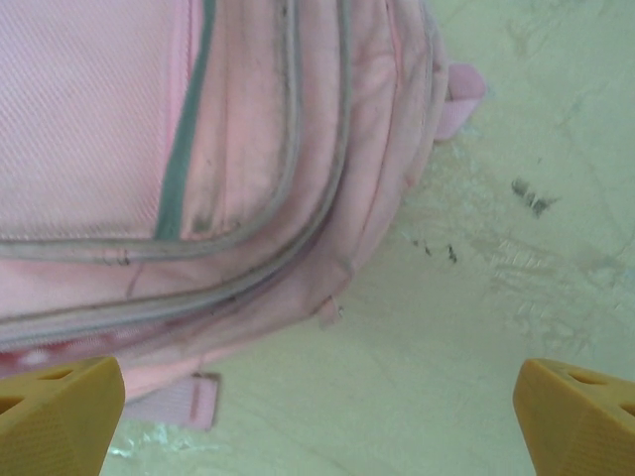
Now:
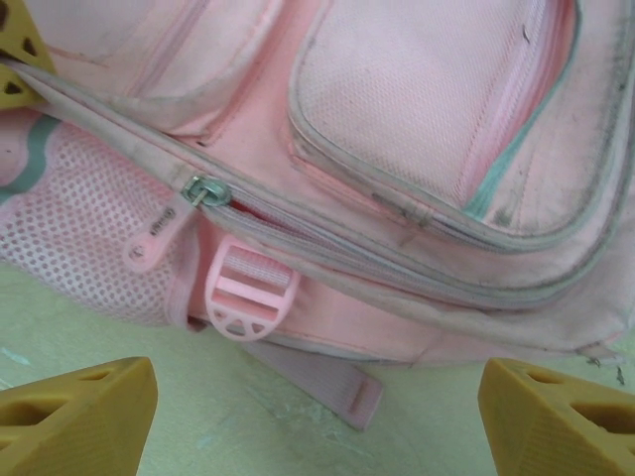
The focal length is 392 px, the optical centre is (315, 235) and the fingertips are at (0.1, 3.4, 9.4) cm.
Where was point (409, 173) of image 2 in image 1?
[83, 224]
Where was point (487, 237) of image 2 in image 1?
[189, 252]
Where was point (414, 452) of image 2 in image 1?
[266, 423]
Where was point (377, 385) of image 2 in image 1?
[210, 381]
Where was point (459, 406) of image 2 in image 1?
[300, 360]
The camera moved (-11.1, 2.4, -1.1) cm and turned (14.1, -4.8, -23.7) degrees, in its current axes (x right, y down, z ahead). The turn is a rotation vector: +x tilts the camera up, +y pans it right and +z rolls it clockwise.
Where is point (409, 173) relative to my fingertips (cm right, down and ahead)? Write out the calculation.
In image 1: (83, 224)
Lens distortion: small
With the camera's turn undone = (83, 224) rotated by (-14.1, 4.8, 23.7) degrees = (129, 235)
Shift in x = 129 - 409 = -280 px
Pixels from centre = 129 - 315 = -186 px
Depth = (focal length × move right - pixels from centre × move ahead) / shift = (392 × (-11.1) - (-186) × (-1.1)) / (-280) = (-4351.2 - 204.6) / (-280) = -4555.8 / (-280) = 16.3 cm
Right of the camera = (x - centre x) × depth / focal length = (409 - 315) × 16.3 / 392 = 3.9 cm
Down from the camera = (y - centre y) × depth / focal length = (173 - 235) × 16.3 / 392 = -2.6 cm
From the fingertips = (right, down, depth) - fingertips = (3.9, -2.6, 16.3) - (0.1, 3.4, 9.4) = (3.8, -6.0, 6.9) cm
Would the fingertips close on that exact spot? no
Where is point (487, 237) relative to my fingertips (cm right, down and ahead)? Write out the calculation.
In image 1: (189, 252)
Lens distortion: small
With the camera's turn undone = (189, 252) rotated by (-14.1, 4.8, 23.7) degrees = (205, 301)
Shift in x = 205 - 487 = -282 px
Pixels from centre = 205 - 315 = -110 px
Depth = (focal length × move right - pixels from centre × move ahead) / shift = (392 × (-11.1) - (-110) × (-1.1)) / (-282) = (-4351.2 - 121) / (-282) = -4472.2 / (-282) = 15.9 cm
Right of the camera = (x - centre x) × depth / focal length = (487 - 315) × 15.9 / 392 = 7.0 cm
Down from the camera = (y - centre y) × depth / focal length = (237 - 235) × 15.9 / 392 = 0.1 cm
From the fingertips = (right, down, depth) - fingertips = (7.0, 0.1, 15.9) - (0.1, 3.4, 9.4) = (6.9, -3.3, 6.5) cm
Would the fingertips close on that exact spot? no
